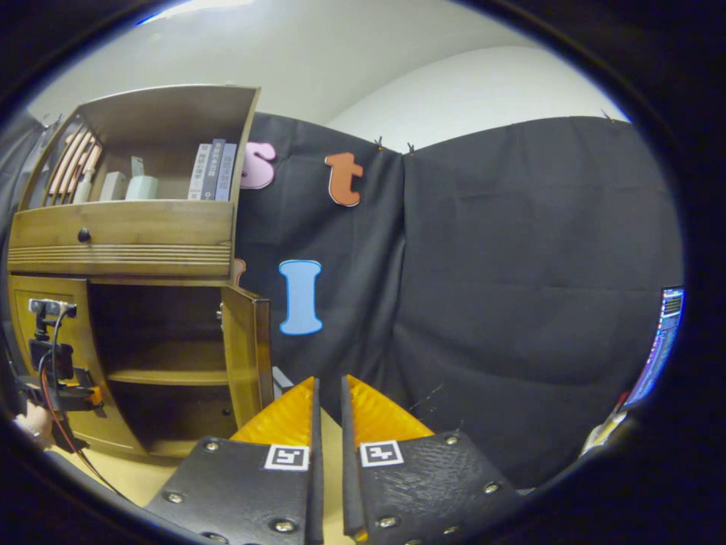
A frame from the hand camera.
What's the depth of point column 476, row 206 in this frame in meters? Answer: About 0.828 m
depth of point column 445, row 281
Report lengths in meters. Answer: About 0.886 m
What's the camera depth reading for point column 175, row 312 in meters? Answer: About 0.583 m
